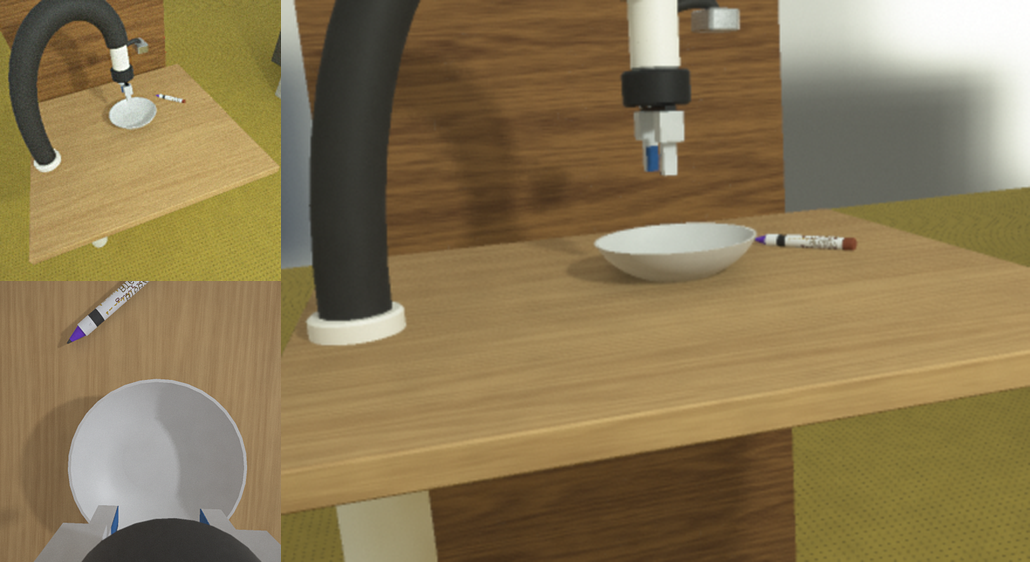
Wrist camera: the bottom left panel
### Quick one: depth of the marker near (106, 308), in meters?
roughly 0.240 m

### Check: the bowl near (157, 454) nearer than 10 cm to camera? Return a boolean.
false

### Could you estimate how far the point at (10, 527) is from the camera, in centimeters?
roughly 27.4 cm

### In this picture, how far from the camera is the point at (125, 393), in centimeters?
roughly 22.6 cm

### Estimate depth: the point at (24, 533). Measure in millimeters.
roughly 274 mm

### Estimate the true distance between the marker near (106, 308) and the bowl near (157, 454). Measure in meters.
roughly 0.175 m

